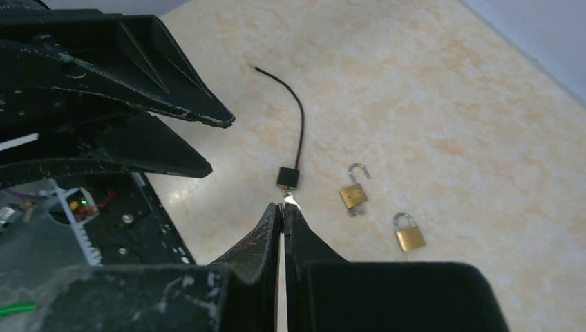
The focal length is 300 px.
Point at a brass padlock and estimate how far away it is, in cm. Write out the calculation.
Location: (410, 236)
Edges: (400, 212), (414, 248)
Span in the image = √((414 − 400)² + (248 − 212)²) = 39 px
Actual span ≈ 5.8 cm
Distance = focal length × actual span ÷ span in the image = 300 × 5.8 ÷ 39 = 44.6 cm
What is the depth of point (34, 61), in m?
0.126
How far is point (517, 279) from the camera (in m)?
0.443
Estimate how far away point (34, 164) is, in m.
0.166
